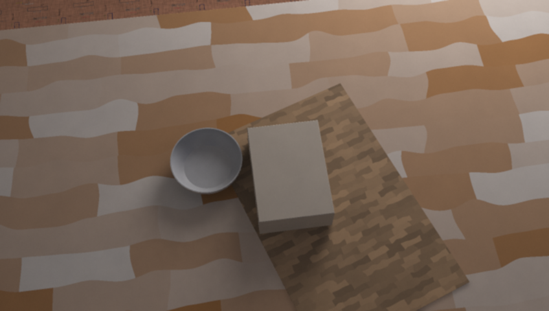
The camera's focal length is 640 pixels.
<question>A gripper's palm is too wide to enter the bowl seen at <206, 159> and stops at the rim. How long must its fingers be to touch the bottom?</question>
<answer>roughly 27 mm</answer>
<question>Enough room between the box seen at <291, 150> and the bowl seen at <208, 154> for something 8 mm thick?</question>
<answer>yes</answer>
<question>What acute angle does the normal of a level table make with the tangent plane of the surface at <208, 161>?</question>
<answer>roughly 90 deg</answer>
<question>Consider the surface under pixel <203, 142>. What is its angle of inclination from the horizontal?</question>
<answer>roughly 40 deg</answer>
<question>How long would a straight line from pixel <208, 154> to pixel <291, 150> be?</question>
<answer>roughly 146 mm</answer>
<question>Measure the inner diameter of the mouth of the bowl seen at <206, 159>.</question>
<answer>roughly 113 mm</answer>
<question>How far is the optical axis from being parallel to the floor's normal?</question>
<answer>roughly 26 deg</answer>
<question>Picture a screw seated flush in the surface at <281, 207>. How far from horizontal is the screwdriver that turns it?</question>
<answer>roughly 90 deg</answer>
